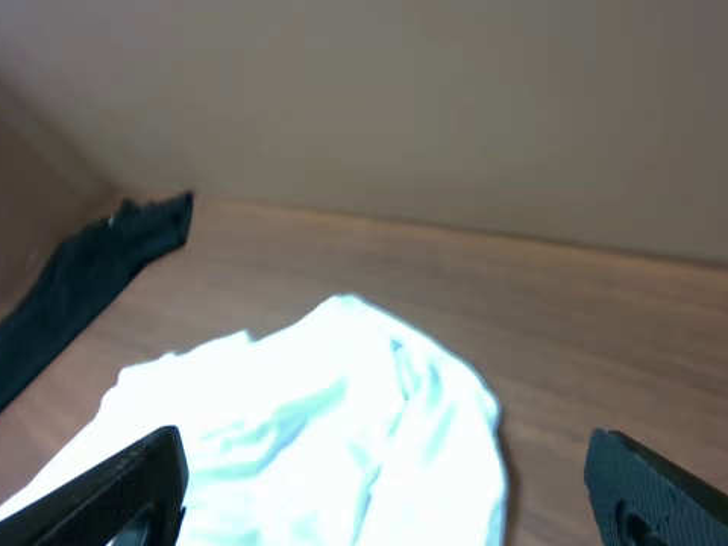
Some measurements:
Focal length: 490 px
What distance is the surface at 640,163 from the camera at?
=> Around 316 millimetres
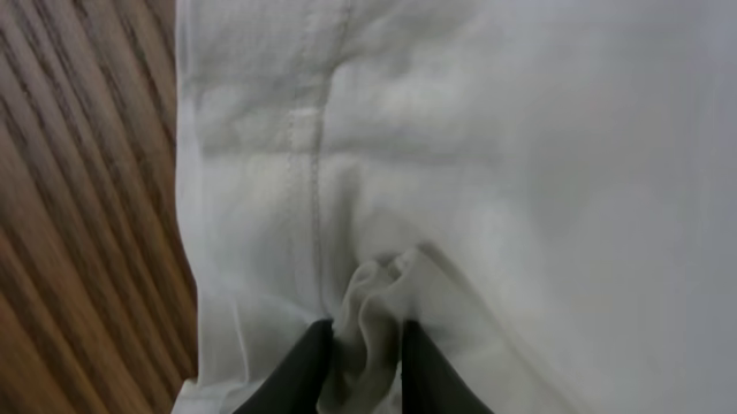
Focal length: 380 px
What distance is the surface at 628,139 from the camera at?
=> Around 91 millimetres
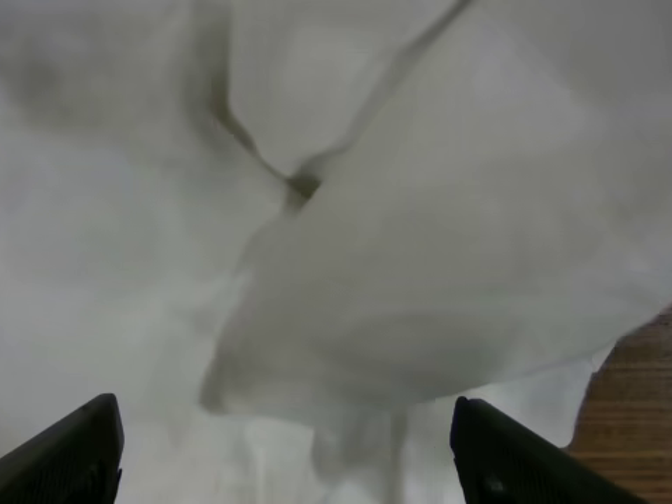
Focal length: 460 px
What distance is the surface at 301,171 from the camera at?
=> Around 119 millimetres
